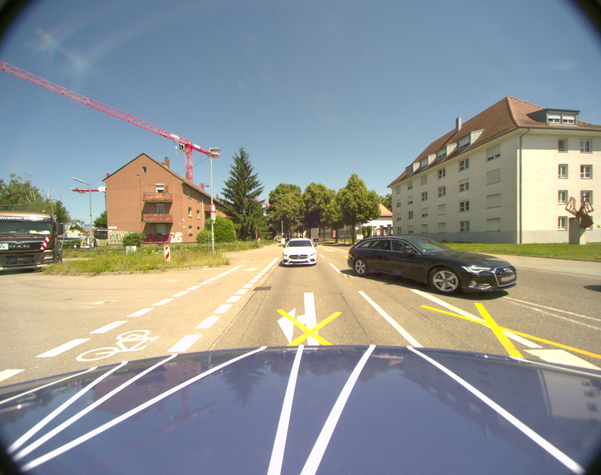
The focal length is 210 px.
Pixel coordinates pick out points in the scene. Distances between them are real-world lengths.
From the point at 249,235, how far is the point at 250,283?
33.3m

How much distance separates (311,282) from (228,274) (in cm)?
459

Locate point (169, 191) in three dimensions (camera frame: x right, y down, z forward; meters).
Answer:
(-18.01, -6.58, 28.73)

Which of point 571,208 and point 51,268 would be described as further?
point 571,208

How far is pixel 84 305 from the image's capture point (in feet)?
19.0

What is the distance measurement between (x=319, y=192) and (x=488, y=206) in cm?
3387

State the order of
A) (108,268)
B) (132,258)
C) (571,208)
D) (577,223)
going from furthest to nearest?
(571,208) → (577,223) → (132,258) → (108,268)

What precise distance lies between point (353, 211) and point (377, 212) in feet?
11.9

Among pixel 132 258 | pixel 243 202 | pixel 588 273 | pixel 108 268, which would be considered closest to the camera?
pixel 588 273

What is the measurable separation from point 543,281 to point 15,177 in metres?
64.0

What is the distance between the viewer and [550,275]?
8300 mm

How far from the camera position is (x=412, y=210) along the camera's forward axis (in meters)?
38.2

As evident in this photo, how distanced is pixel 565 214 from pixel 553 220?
1.62 metres

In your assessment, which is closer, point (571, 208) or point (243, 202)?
point (571, 208)

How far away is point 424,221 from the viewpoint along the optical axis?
35103mm

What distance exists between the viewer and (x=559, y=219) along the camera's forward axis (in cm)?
2177

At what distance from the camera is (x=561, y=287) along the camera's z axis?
20.7ft

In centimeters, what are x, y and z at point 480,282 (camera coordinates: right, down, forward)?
(375, 88, 443)

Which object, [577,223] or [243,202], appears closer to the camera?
[577,223]

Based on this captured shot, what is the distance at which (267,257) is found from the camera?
16434 millimetres

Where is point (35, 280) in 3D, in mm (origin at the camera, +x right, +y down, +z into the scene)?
(-12755, 1921, 10094)

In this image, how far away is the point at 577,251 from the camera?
14182 mm

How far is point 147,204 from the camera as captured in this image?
28.0 metres
